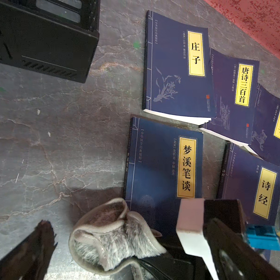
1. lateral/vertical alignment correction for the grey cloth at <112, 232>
Left: 0.020m / down: 0.076m.
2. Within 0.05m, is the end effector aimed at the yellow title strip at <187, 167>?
Nope.
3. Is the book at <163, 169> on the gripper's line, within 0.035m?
Nope.
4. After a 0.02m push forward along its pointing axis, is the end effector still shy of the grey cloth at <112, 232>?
Yep.
